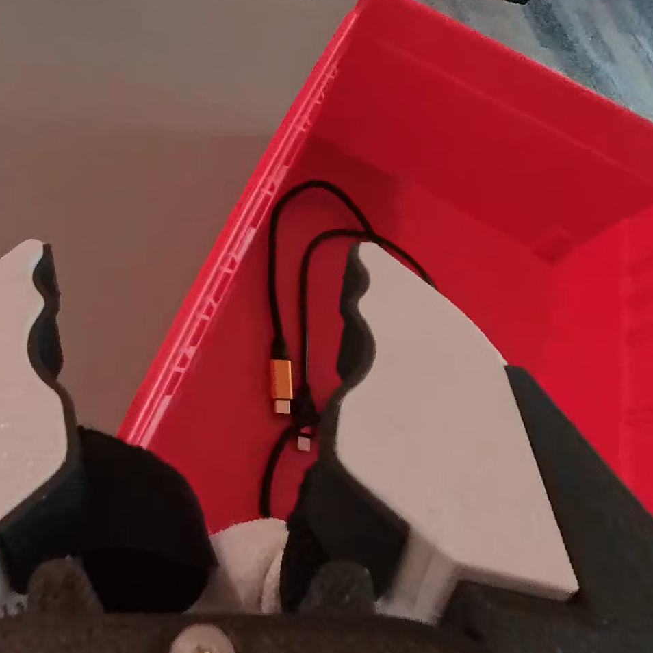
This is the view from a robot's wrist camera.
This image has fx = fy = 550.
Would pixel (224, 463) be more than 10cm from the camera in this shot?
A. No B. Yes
B
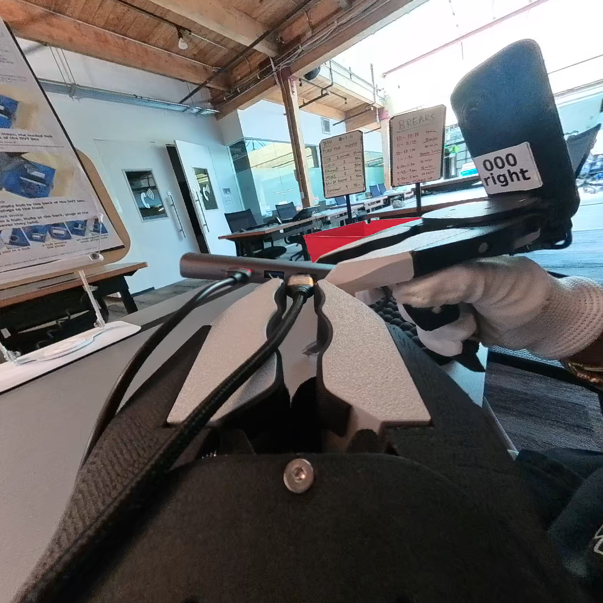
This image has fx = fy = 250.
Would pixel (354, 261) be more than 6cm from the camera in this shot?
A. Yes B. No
A
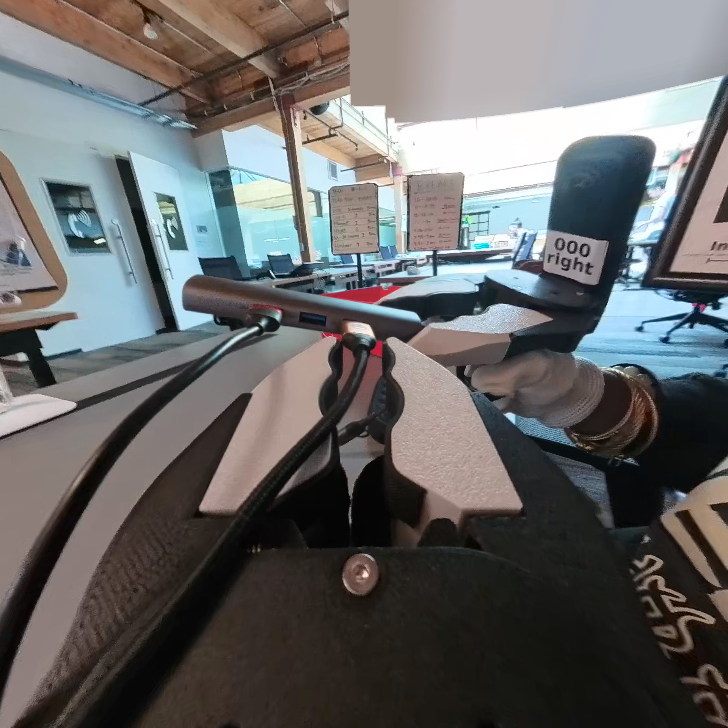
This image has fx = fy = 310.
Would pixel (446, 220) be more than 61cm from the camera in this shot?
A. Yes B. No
A
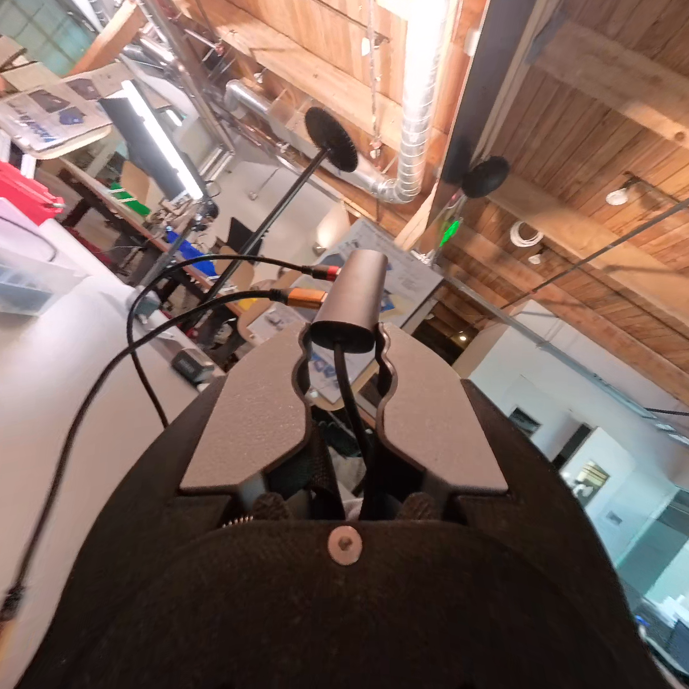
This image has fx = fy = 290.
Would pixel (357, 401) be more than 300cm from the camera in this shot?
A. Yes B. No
B
